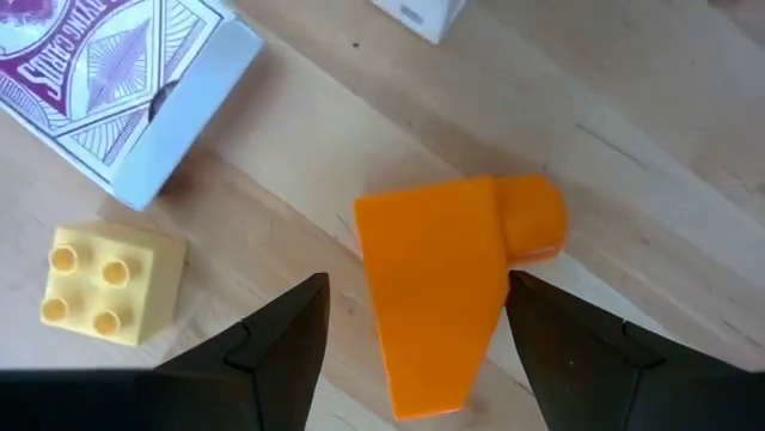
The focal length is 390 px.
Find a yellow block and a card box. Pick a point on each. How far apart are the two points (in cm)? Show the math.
Yellow block: pixel (105, 281), depth ≈ 11.3 cm
Card box: pixel (114, 84), depth ≈ 11.1 cm
Gap across the image ≈ 5.8 cm
Depth gap = 11.3 − 11.1 = 0.2 cm
Straight-line distance = √(gap across the image² + depth gap²) = √(5.8² + 0.2²) = 5.8 cm
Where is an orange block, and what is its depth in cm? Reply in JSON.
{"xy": [442, 281], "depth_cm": 10.0}
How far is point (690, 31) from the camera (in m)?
0.123
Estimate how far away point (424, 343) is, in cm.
10.3
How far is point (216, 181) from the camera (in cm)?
13.2
